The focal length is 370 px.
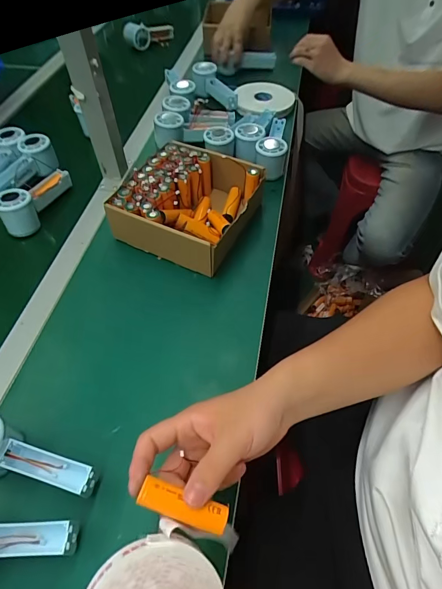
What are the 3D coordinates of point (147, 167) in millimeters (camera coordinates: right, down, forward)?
(-118, -205, 592)

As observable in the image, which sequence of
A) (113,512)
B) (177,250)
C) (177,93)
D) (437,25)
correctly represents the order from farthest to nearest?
1. (437,25)
2. (177,93)
3. (177,250)
4. (113,512)

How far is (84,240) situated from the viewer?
60.5cm

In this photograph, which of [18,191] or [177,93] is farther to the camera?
[177,93]

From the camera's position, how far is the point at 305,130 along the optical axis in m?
1.296

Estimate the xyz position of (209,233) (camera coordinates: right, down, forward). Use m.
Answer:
(-0.017, -0.091, 0.552)

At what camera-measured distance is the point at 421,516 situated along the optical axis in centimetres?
30.8

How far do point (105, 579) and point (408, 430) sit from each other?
0.997 ft

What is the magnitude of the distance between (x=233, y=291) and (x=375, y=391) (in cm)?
24.2

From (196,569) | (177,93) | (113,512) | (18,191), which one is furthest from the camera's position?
(177,93)

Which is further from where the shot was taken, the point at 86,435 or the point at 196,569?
the point at 86,435

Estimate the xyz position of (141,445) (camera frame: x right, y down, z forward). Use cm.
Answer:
(-6.8, 12.9, 31.5)

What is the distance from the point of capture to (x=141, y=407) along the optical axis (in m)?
0.444

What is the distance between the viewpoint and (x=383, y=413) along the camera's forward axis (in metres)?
0.422

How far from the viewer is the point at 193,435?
33.1 centimetres

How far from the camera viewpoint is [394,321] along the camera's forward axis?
0.407 meters

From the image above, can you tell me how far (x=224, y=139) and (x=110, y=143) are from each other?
0.203 metres

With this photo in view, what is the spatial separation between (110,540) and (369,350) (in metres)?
0.327

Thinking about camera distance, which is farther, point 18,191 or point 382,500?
point 18,191

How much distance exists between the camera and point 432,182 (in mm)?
1043

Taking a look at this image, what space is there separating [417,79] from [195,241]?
0.704 m

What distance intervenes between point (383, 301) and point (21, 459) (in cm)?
43.2

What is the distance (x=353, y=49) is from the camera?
113.2 cm
